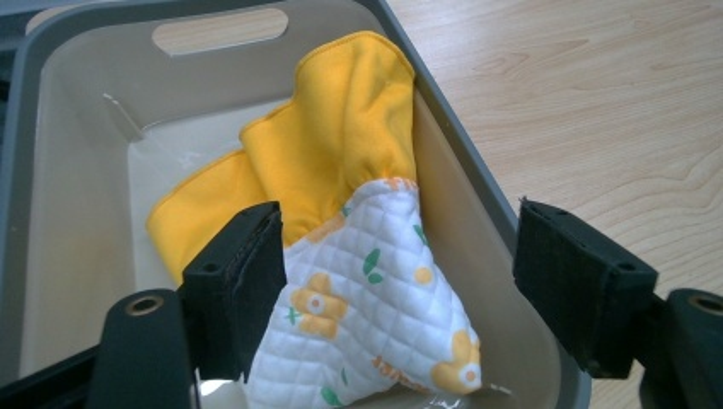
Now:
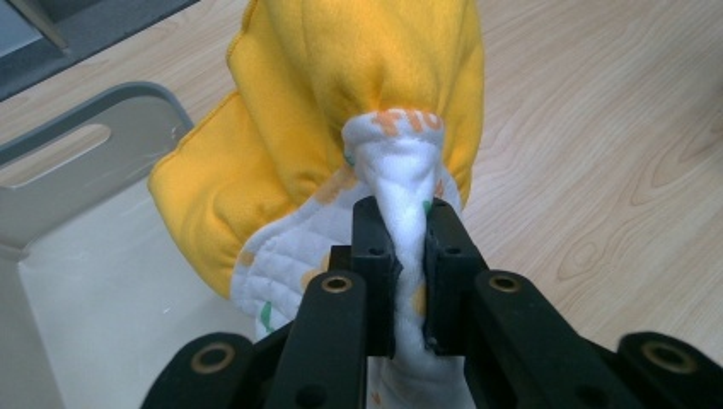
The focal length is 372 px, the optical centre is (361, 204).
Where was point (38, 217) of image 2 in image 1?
[171, 99]
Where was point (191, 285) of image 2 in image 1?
hidden
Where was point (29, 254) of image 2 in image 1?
[144, 138]
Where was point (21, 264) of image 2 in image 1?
[132, 146]
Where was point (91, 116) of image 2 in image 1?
[280, 1]
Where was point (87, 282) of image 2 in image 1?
hidden
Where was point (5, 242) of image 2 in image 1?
[130, 114]
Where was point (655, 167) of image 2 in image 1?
out of view
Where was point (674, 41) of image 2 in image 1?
out of view
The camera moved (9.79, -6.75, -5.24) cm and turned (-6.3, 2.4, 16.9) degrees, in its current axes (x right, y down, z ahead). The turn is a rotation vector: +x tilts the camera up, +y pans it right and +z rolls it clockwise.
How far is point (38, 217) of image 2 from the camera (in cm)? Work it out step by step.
Match in image 1: (171, 99)
Lens distortion: small
Without the rotation = (171, 99) rotated by (6.3, -2.4, -16.9) degrees = (115, 117)
Parallax in y = 117 − 217 = -100 px
Pixels from centre = 117 − 204 = -87 px
Depth = (focal length × move down − pixels from centre × move ahead) / parallax = (372 × (-6.75) − (-87) × (-5.24)) / (-100) = (-2511 − 455.88) / (-100) = -2966.88 / (-100) = 29.7 cm
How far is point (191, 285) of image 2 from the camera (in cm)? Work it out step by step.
Match in image 1: hidden, so can't triangulate
Estimated depth ≈ 29.4 cm
